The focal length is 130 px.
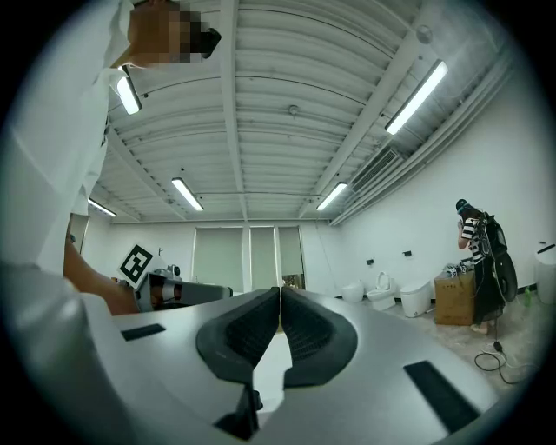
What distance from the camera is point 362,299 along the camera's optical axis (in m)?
3.122

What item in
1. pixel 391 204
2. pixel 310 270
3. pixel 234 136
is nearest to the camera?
pixel 234 136

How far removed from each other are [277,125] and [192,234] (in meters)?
3.980

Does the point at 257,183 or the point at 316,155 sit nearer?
the point at 316,155

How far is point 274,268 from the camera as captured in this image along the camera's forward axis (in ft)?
12.948

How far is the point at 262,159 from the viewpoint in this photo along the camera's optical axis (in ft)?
7.271

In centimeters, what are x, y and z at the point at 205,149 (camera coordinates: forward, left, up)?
(181.8, 119.4, 118.5)

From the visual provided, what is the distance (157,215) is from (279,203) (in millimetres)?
4211

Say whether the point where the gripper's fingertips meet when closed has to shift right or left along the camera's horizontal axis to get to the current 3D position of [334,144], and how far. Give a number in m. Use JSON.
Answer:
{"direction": "right", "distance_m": 0.953}

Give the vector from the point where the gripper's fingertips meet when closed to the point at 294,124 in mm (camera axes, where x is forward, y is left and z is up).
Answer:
(1522, -242, 1448)

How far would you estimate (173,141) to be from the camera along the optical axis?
4.978 feet

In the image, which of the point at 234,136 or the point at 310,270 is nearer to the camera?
the point at 234,136

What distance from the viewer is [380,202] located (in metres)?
2.895

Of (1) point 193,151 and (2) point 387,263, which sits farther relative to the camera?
(2) point 387,263

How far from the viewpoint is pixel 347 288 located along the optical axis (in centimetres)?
323.3

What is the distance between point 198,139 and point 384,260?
183.59 inches

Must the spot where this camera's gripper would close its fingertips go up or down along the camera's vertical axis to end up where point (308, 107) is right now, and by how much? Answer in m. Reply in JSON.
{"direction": "up", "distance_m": 1.551}

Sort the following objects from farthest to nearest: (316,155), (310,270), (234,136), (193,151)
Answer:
(310,270) → (316,155) → (193,151) → (234,136)

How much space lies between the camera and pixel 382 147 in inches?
64.19

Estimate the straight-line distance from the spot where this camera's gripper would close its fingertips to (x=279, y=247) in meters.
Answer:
4.190

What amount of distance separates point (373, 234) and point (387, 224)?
1.740 feet

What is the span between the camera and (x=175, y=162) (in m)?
1.916

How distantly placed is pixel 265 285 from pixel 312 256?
1782 mm

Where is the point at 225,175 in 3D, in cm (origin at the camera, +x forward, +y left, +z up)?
(249.2, 108.8, 95.1)

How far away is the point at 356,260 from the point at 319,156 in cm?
343.4

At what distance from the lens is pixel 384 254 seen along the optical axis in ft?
9.075

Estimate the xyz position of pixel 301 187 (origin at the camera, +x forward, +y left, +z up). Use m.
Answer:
(3.098, -0.566, 0.833)
